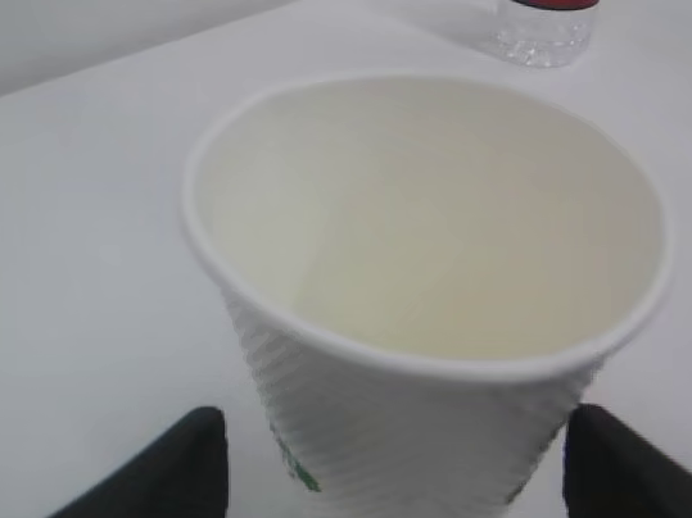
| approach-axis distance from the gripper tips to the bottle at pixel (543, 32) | 32.8 cm |
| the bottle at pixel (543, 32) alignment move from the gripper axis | Right by 9.5 cm; up by 7.9 cm |
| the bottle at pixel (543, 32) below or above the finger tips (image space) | Above |
